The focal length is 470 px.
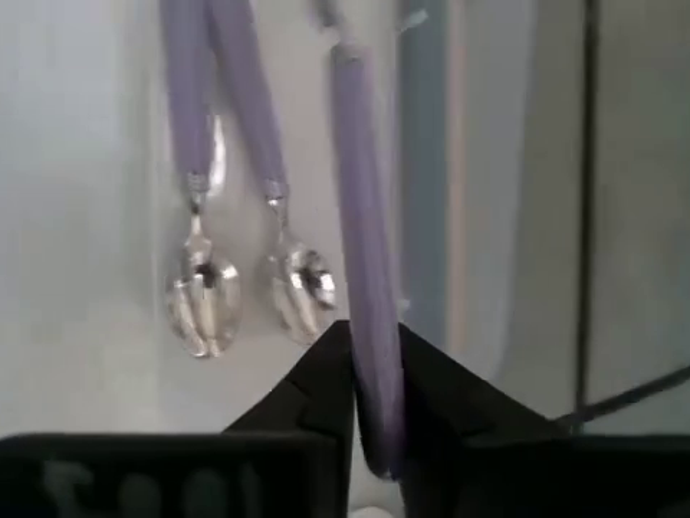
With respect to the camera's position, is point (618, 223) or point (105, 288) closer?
point (105, 288)

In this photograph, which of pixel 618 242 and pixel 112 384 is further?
pixel 618 242

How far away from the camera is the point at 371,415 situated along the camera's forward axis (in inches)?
3.29

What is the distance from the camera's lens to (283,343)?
0.790 feet

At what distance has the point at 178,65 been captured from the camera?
199 millimetres

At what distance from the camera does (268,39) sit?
217mm

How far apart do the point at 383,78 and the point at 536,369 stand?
153.6 centimetres

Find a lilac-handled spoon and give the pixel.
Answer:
[364,288]

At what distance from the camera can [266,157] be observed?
22.0 centimetres

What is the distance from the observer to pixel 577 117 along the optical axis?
153.9cm

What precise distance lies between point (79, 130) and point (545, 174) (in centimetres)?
151.6

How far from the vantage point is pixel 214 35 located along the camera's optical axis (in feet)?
0.664

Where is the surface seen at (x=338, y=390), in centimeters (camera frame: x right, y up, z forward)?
(-0.1, -2.0, 7.2)

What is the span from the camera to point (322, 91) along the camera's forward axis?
233mm

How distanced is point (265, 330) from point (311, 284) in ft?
0.111

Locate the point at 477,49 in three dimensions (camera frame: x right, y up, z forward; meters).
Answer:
(0.076, 0.121, 0.273)

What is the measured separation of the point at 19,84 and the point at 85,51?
28 millimetres
